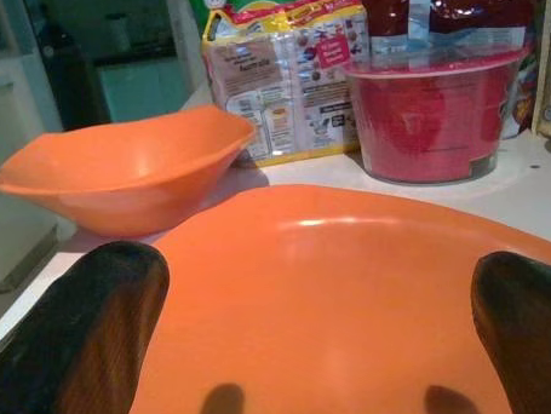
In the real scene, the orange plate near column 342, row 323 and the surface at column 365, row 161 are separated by 20.9 cm, point to point.
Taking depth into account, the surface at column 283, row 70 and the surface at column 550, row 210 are 24.0 cm apart.
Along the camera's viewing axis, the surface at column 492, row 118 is 35.4 cm out.
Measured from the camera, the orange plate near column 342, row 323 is 22.9 cm away.
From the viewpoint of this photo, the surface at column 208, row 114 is 44.3 cm away.
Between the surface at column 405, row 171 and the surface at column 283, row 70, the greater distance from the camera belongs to the surface at column 283, row 70.
